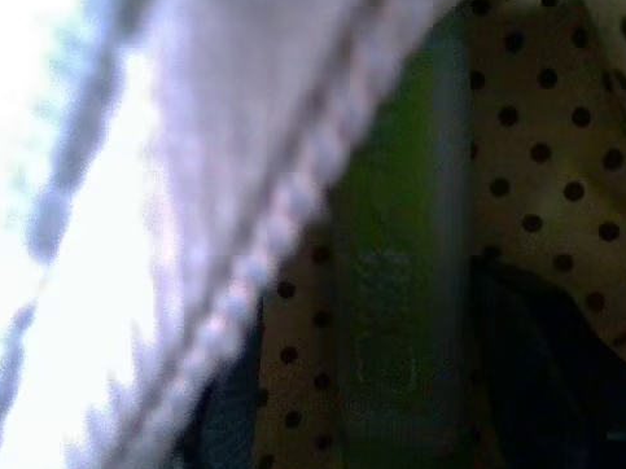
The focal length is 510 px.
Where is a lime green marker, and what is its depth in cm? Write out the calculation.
Position in the image: (399, 220)
Edges: (338, 279), (464, 279)
Size in the image = 464 - 338 = 126 px
True size ≈ 2.0 cm
Depth = focal length * true size / size in the image = 510 * 2.0 / 126 = 8.1 cm
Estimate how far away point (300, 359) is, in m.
0.098
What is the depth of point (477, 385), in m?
0.085
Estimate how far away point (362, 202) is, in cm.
7.8
